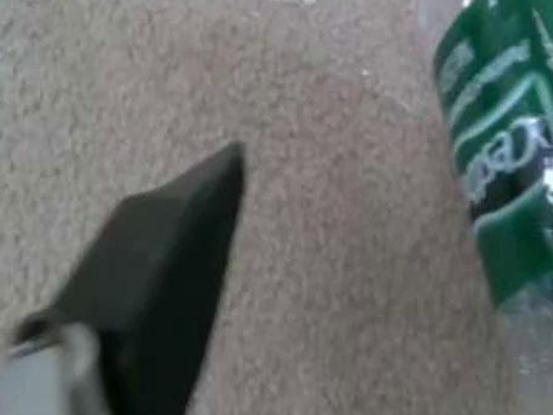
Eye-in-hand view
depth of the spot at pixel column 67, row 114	0.21 metres.
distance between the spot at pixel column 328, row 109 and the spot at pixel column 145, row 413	0.12 metres.
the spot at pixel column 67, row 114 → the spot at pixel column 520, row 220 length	0.15 metres.
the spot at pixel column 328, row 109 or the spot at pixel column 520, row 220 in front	The spot at pixel column 520, row 220.
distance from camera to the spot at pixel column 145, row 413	0.09 metres.
